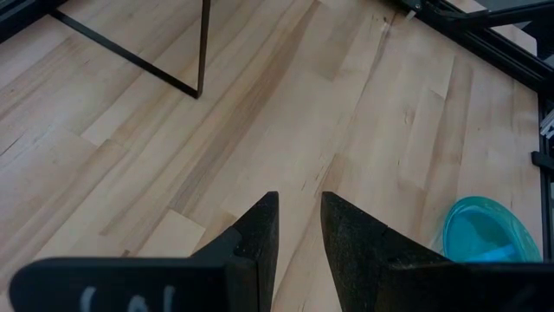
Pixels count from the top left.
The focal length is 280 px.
Given the gripper's current pointing direction, how far ahead of the fingertips is the teal plate at pixel x=486, y=235?
=> 228 mm.
What's the sideways correction so the jaws line up with the teal plate at pixel x=486, y=235?
=> 274 mm to the right.
For the tool to point directly at the teal plate at pixel x=486, y=235, does it move up or down in the camera picture?
=> Down.
